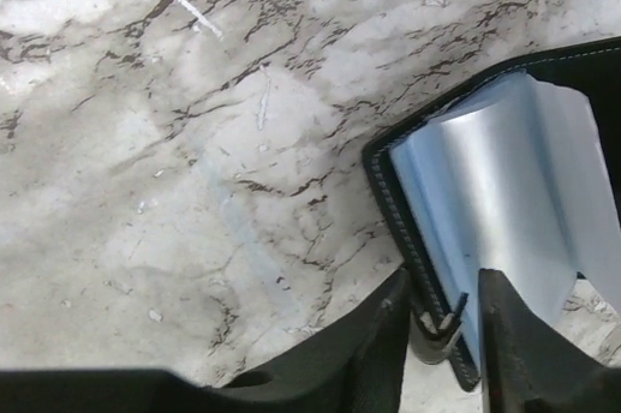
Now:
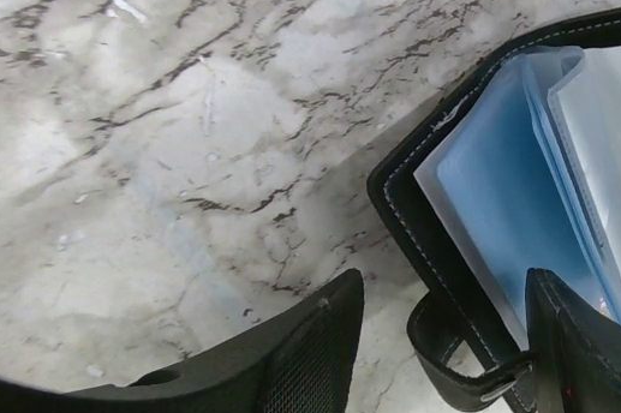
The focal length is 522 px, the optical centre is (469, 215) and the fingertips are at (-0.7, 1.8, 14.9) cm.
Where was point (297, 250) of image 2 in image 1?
[325, 231]
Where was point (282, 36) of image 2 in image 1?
[327, 52]
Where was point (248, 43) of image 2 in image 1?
[299, 57]
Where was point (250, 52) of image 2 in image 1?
[300, 63]
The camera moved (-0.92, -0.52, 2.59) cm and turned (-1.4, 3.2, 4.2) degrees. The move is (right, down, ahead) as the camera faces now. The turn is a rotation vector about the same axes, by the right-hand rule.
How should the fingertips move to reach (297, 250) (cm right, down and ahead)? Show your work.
Same point in image 1: (325, 231)
Lens distortion: small
With the camera's turn undone = (325, 231) rotated by (1.4, -3.2, -4.2) degrees = (294, 230)
Disparity in y = 230 − 250 = -20 px
Pixels from centre = 230 − 215 = 15 px
Depth = (focal length × move down − pixels from centre × move ahead) / disparity = (522 × (-0.52) − 15 × 2.59) / (-20) = (-271.44 − 38.85) / (-20) = -310.29 / (-20) = 15.5 cm
Right of the camera = (x − centre x) × depth / focal length = (297 − 469) × 15.5 / 522 = -5.1 cm
Down from the camera = (y − centre y) × depth / focal length = (250 − 215) × 15.5 / 522 = 1.0 cm
From the fingertips = (right, down, depth) − fingertips = (-5.1, 1.0, 15.5) − (-0.7, 1.8, 14.9) = (-4.4, -0.8, 0.6) cm
Between the fingers? maybe
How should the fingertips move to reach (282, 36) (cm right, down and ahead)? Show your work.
Same point in image 1: (327, 52)
Lens distortion: small
With the camera's turn undone = (327, 52) rotated by (1.4, -3.2, -4.2) degrees = (282, 47)
Disparity in y = 47 − 36 = 11 px
Pixels from centre = 47 − 215 = -168 px
Depth = (focal length × move down − pixels from centre × move ahead) / disparity = (522 × (-0.52) − (-168) × 2.59) / 11 = (-271.44 − (-435.12)) / 11 = 163.68 / 11 = 14.9 cm
Right of the camera = (x − centre x) × depth / focal length = (282 − 469) × 14.9 / 522 = -5.3 cm
Down from the camera = (y − centre y) × depth / focal length = (36 − 215) × 14.9 / 522 = -5.1 cm
From the fingertips = (right, down, depth) − fingertips = (-5.3, -5.1, 14.9) − (-0.7, 1.8, 14.9) = (-4.6, -6.9, 0.0) cm
Between the fingers? no
